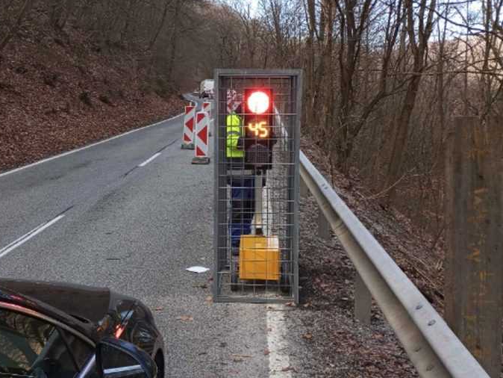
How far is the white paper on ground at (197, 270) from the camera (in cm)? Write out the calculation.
Opposite edges: (185, 269), (209, 270)
True size ≈ 27.1 cm
Apparent size = √((209 - 185)² + (270 - 269)²) = 24 px
Focal length ≈ 600 px
Depth = focal length × true size / apparent size = 600 × 27.1 / 24 = 677.5 cm
